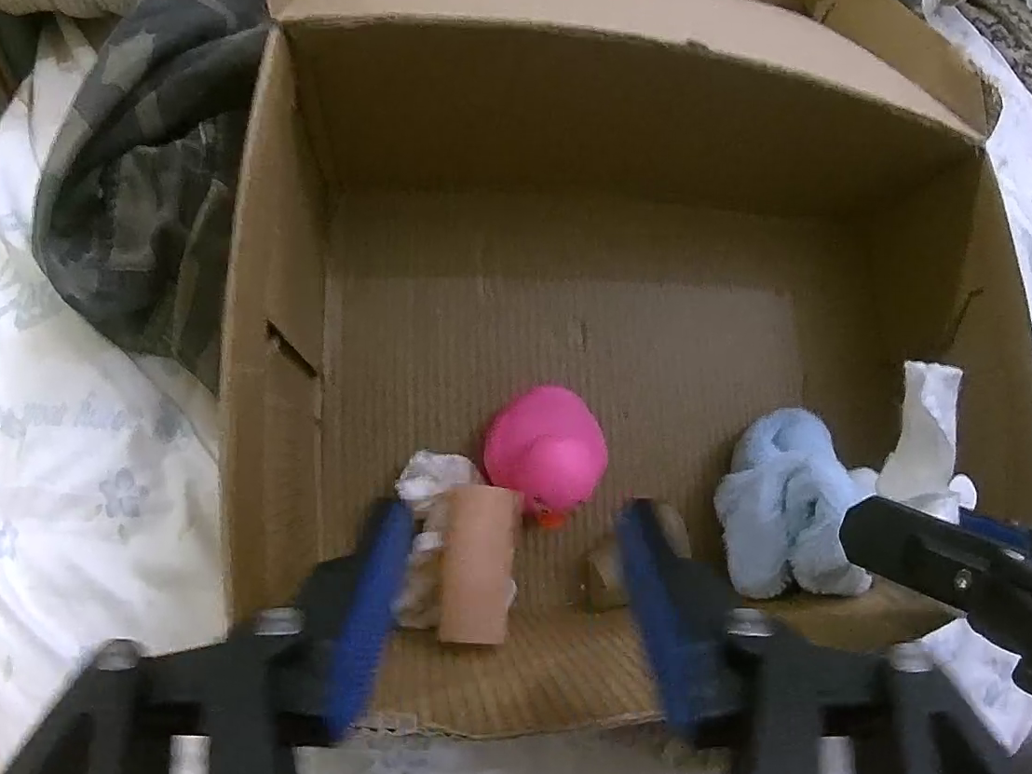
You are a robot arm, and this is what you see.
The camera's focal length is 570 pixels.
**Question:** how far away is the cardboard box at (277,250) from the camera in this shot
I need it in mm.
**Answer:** Roughly 149 millimeters

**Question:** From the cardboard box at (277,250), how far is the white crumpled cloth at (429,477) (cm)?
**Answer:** Roughly 9.0 centimeters

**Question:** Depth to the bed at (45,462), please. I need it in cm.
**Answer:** Roughly 18.8 centimeters

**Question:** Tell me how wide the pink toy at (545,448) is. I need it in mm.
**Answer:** Roughly 44 millimeters

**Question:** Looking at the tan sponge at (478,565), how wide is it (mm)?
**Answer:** Roughly 24 millimeters

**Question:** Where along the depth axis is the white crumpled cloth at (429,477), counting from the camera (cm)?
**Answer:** Roughly 19.1 centimeters

